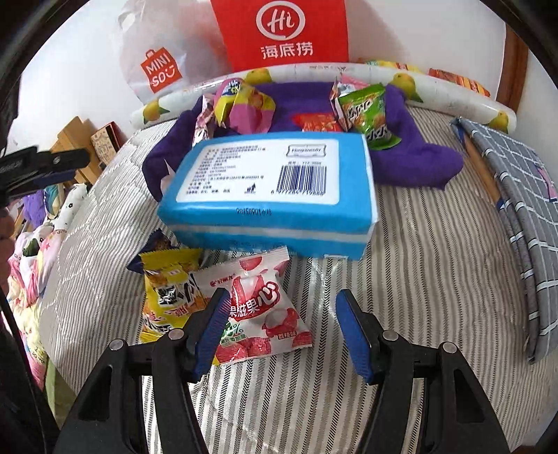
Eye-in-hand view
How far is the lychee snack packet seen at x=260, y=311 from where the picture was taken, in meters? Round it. 0.13 m
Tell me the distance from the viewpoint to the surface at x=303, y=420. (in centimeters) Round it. 10 cm
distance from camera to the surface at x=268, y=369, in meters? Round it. 0.13 m
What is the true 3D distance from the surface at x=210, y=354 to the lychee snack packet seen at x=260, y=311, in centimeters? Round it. 5 cm
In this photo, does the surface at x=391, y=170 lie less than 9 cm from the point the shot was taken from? No
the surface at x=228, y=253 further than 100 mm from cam Yes
